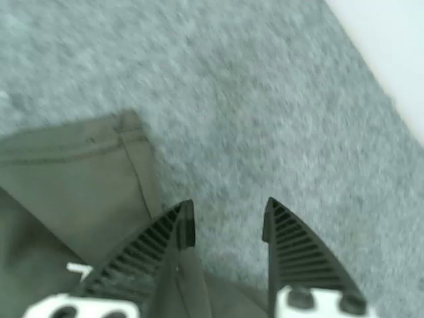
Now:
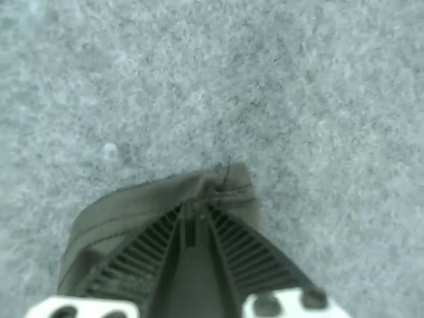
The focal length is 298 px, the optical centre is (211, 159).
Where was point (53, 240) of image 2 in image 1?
out of view
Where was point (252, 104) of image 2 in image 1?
[139, 64]
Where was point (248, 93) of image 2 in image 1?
[135, 55]
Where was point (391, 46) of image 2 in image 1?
[263, 20]
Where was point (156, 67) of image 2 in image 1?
[45, 30]
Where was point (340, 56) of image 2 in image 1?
[216, 27]
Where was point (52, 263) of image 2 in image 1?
out of view
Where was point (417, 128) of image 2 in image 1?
[293, 90]
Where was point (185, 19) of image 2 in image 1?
out of view
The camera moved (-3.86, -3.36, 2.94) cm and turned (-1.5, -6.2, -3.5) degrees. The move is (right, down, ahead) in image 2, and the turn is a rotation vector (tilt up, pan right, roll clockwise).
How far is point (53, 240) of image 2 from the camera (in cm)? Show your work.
Same point in image 1: out of view, so can't triangulate
Depth ~ 11.7 cm
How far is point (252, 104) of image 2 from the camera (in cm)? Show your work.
Same point in image 1: (139, 64)
Lens distortion: small
Corrected for the turn = (139, 64) rotated by (1.5, 6.2, 3.5) degrees = (178, 54)
Parallax in x = 178 - 252 = -74 px
Pixels from centre = 178 - 211 = -33 px
Depth = (focal length * move right - pixels from centre * move ahead) / parallax = (298 * (-3.86) - (-33) * 2.94) / (-74) = (-1150.28 - (-97.02)) / (-74) = -1053.26 / (-74) = 14.2 cm
